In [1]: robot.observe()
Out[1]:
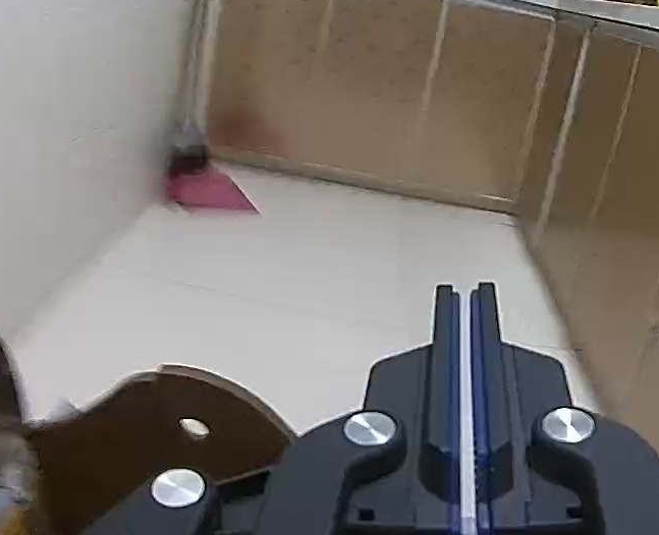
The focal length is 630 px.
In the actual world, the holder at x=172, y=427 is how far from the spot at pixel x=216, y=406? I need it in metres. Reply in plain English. Looks like 0.02 m.
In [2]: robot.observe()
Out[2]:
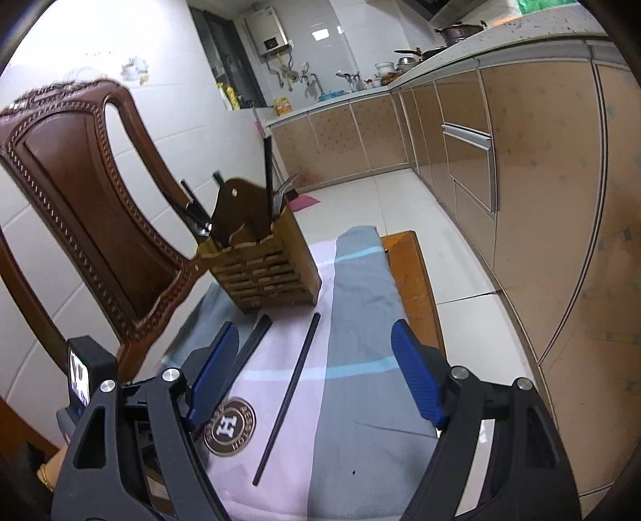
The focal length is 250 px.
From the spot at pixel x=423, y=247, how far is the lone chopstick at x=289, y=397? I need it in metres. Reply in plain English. That's roughly 1.01 m.
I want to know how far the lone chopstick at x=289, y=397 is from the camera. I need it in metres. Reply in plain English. Roughly 0.24 m from the viewpoint.
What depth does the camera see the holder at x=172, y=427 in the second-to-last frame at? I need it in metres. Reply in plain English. Depth: 0.19 m.
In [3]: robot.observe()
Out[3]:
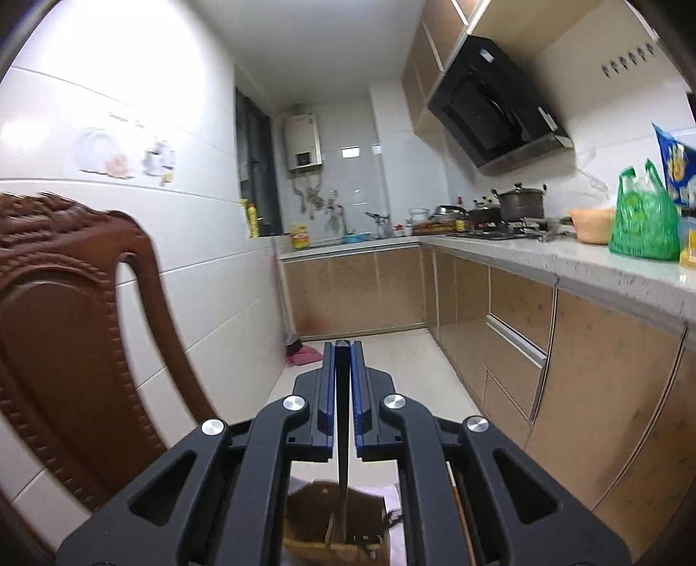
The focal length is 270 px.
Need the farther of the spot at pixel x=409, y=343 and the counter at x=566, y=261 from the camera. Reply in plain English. The spot at pixel x=409, y=343.
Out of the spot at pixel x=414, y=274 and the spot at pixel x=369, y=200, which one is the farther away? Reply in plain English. The spot at pixel x=369, y=200 is the farther one.
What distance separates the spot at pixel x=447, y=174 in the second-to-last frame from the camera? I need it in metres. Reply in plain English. The camera is 1.00 m from the spot at pixel x=447, y=174 in the second-to-last frame.
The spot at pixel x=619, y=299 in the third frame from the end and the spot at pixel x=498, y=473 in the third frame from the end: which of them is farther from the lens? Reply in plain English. The farther one is the spot at pixel x=619, y=299 in the third frame from the end.
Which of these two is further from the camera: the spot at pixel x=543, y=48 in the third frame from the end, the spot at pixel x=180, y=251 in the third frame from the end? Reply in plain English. The farther one is the spot at pixel x=543, y=48 in the third frame from the end.
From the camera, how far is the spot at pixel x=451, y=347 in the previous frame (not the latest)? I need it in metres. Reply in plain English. That's 0.64 m.
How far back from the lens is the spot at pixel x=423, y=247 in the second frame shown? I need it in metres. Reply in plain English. The camera is 1.08 m from the spot at pixel x=423, y=247 in the second frame shown.
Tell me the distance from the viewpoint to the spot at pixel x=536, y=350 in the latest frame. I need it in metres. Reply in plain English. Looks like 0.61 m.
